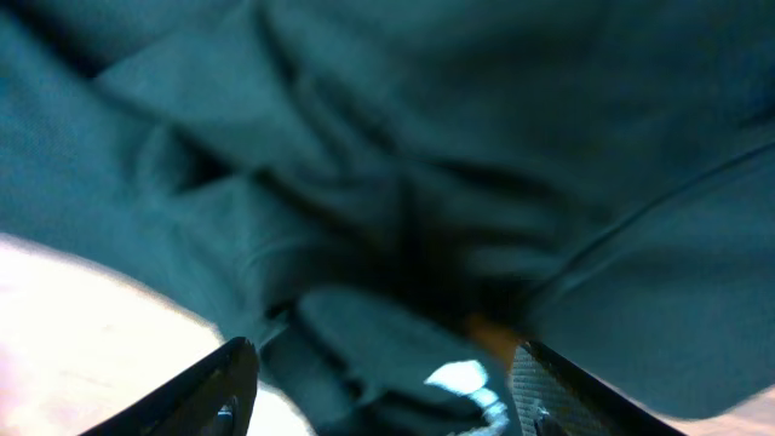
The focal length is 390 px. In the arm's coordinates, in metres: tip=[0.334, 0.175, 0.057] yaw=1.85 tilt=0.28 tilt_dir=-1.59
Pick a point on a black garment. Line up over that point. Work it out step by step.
Black garment: pixel (497, 158)
Going straight down, the gripper lands at: (425, 256)
Error right in the image ≈ 0.022 m
Error up in the image ≈ 0.038 m
Image right, in the arm's axes = (cos(yaw), sin(yaw)) = (cos(1.85), sin(1.85)) = (-0.276, 0.961)
Image up, in the arm's axes = (-sin(yaw), cos(yaw)) = (-0.961, -0.276)
Move = error right × image right + error up × image up = 0.022 × (-0.276, 0.961) + 0.038 × (-0.961, -0.276) = (-0.043, 0.011) m
Goal = tip + move = (0.334, 0.175) + (-0.043, 0.011) = (0.291, 0.186) m
Distance to move = √((-0.043)² + 0.011²) = 0.044 m
Already lined up (within 0.02 m)? 0.044 ≥ 0.02, so no
